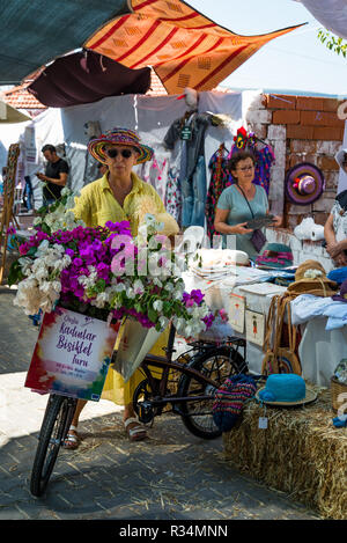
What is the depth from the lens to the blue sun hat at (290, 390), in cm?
388.1
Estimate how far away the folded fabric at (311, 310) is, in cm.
425.8
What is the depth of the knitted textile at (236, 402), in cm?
401.2
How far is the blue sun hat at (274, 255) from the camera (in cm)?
566.0
